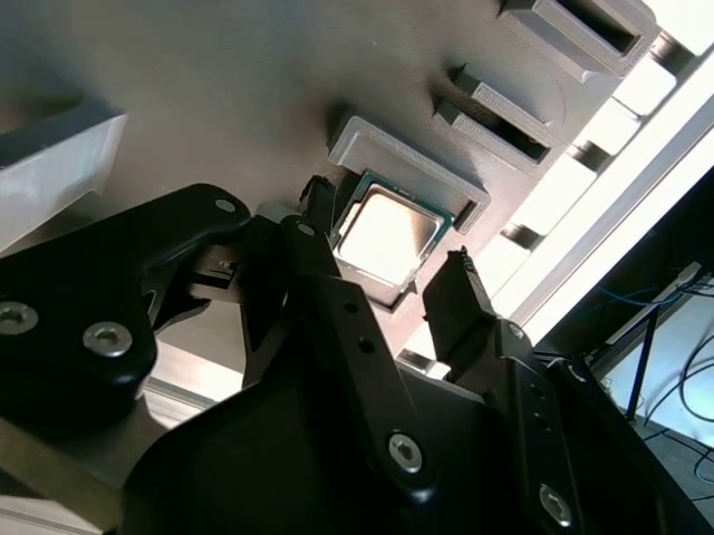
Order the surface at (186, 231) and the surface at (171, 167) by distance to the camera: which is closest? surface at (186, 231)
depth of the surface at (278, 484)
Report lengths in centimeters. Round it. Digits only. 6
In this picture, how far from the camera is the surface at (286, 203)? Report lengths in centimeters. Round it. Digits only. 17
